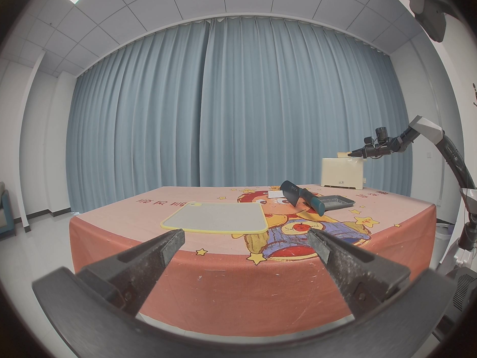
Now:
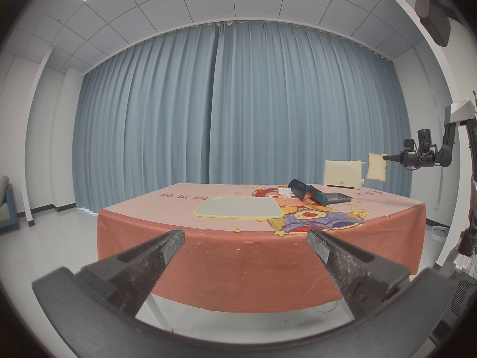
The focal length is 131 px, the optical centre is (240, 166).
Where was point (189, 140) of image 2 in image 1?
[179, 140]
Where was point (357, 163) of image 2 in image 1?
[358, 160]
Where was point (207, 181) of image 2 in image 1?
[198, 183]
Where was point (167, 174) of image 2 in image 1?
[157, 176]
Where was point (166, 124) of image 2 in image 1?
[156, 125]
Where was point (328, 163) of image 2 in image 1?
[325, 160]
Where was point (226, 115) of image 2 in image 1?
[217, 113]
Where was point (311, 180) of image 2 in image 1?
[308, 180]
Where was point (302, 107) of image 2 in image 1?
[296, 103]
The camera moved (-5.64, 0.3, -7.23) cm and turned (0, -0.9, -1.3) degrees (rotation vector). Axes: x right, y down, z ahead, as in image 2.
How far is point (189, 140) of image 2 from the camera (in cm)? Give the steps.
Same point in image 1: (179, 140)
Lens distortion: too large to triangulate
Depth ≈ 129.6 cm
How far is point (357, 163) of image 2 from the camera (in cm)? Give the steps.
Same point in image 1: (358, 160)
Lens distortion: too large to triangulate
Depth ≈ 57.7 cm
